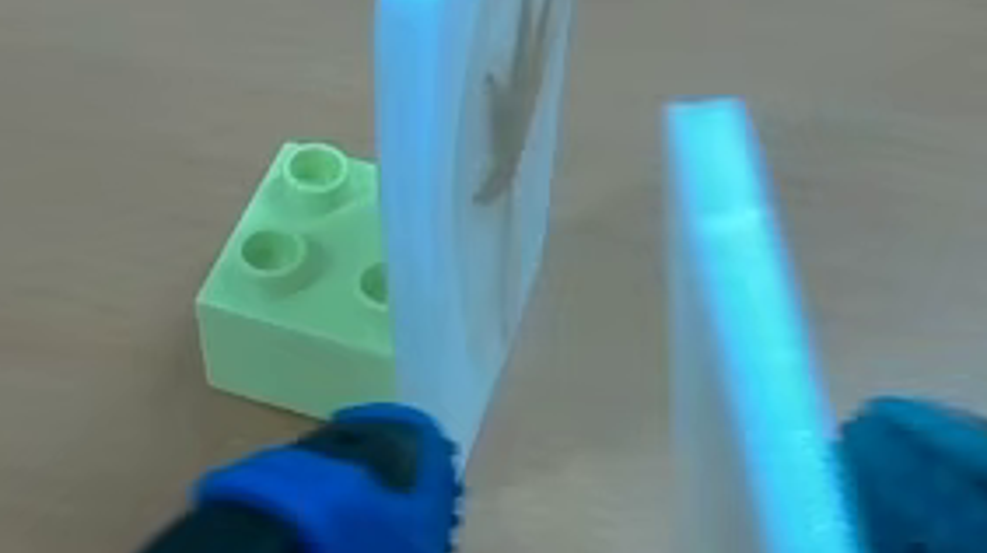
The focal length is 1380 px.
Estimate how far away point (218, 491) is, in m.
0.12
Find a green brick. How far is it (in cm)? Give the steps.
Pixel: (292, 306)
Edge pixels: (279, 156), (302, 410)
Apparent size = √((302 - 279)² + (410 - 156)²) = 255 px
Actual size ≈ 3.4 cm
Depth = focal length × actual size / apparent size = 1380 × 3.4 / 255 = 18.4 cm
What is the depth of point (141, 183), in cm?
21.1
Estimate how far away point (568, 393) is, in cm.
20.1
